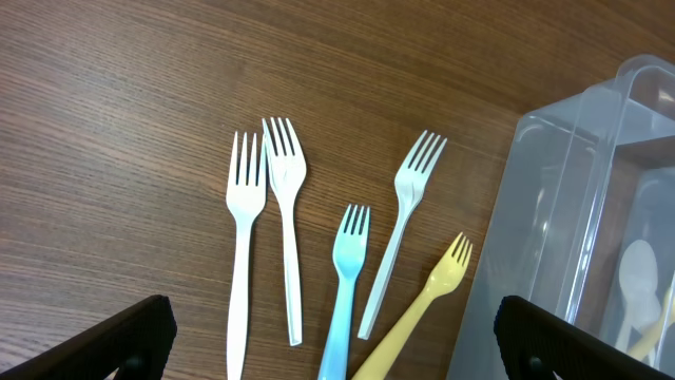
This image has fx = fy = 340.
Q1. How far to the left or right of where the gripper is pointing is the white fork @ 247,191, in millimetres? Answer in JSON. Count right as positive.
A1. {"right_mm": -64}

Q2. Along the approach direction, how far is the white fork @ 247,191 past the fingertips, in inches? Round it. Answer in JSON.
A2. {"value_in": 6}

